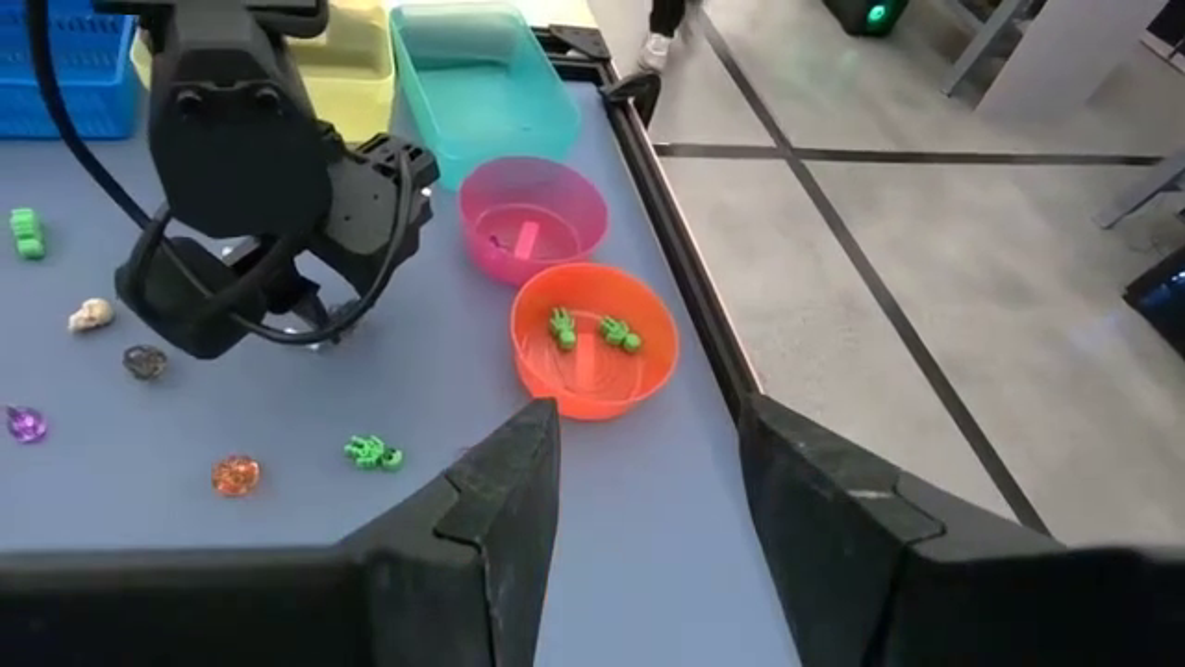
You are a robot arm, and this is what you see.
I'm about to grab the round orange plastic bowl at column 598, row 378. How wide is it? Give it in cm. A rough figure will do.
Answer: 12 cm
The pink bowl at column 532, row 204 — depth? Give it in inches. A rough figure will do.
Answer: 21 in
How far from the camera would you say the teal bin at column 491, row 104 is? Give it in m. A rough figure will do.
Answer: 0.60 m
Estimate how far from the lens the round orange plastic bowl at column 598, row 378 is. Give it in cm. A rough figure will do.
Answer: 44 cm
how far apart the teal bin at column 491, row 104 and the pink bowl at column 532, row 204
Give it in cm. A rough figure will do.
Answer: 15 cm
